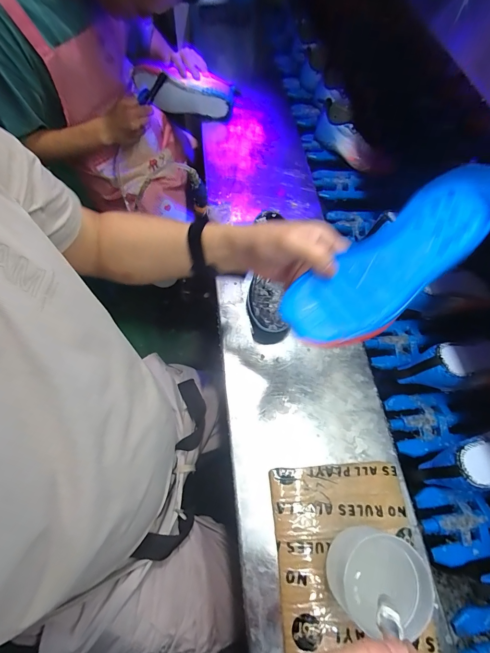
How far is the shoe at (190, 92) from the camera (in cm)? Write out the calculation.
Edge pixels: (134, 83), (233, 100)
True size across the line of sight ≈ 24.1 cm
Size in the image = √((233 − 134)² + (100 − 83)²) = 100 px
Focal length ≈ 320 px
Distance = focal length × true size ÷ size in the image = 320 × 24.1 ÷ 100 = 77.1 cm
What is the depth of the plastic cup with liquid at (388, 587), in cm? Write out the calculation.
Edge pixels: (377, 529), (377, 639)
True size across the line of sight ≈ 12.2 cm
Size in the image = 639 − 529 = 110 px
Distance = focal length × true size ÷ size in the image = 320 × 12.2 ÷ 110 = 35.5 cm
